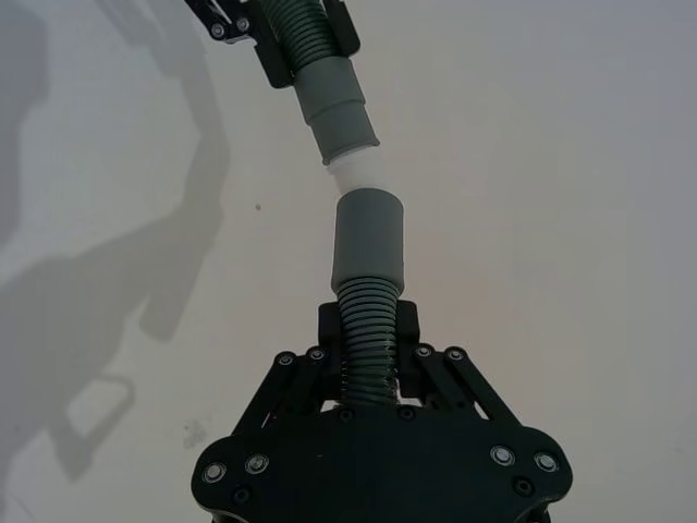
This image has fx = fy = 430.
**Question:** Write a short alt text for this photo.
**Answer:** Two black robot grippers hold ribbed hoses with grey cuffs end to end above a pale surface.

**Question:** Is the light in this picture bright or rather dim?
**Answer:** rather dim

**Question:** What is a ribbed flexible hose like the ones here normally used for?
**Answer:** It is normally used to carry air, water or dust from one place to another.

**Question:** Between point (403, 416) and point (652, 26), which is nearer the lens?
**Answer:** point (403, 416)

